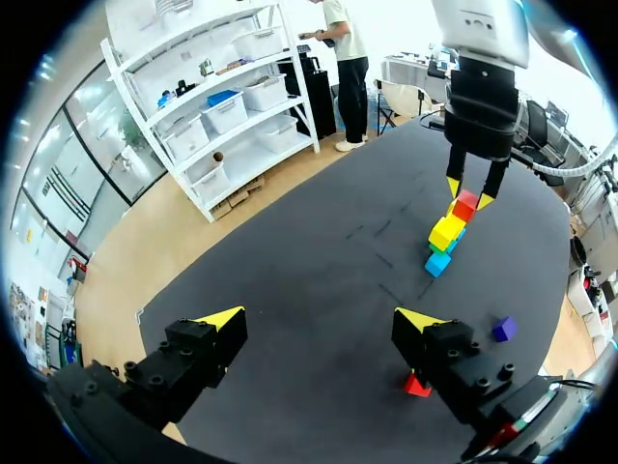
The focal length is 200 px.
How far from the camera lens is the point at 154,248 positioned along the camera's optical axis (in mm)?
1451

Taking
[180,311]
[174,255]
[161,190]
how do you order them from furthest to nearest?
[161,190] → [174,255] → [180,311]

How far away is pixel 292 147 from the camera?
62.27 inches

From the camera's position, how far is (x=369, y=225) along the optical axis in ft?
1.214

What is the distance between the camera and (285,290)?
0.327m

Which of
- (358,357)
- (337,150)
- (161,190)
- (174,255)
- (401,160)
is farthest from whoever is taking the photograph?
(161,190)

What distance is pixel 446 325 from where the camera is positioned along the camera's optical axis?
2.70 inches

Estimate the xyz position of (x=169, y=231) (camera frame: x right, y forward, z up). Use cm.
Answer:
(-139.7, 153.6, 4.6)

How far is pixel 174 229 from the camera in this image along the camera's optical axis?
153.2 cm

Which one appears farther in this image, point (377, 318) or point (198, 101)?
point (198, 101)

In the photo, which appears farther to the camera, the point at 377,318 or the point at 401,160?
the point at 401,160

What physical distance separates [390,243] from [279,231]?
0.212 m

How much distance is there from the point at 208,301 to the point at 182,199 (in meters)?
1.949

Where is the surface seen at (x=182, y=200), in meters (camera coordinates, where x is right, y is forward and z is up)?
(-1.426, 1.758, 0.374)

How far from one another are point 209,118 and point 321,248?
4.030ft

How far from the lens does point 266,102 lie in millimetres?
1183

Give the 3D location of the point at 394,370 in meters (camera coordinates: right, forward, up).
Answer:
(0.108, 0.228, -0.191)

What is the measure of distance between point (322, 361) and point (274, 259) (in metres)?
0.194

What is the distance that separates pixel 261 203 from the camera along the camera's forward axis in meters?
1.489

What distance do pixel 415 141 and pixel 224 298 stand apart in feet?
2.058

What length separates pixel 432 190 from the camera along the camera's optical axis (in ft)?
1.289

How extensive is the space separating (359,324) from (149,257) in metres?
1.991

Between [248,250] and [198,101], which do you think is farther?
[198,101]
